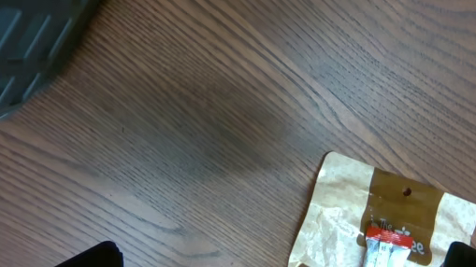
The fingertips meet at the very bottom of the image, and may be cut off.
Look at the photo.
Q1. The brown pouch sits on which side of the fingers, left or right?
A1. right

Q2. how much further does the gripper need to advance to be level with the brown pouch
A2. about 138 mm

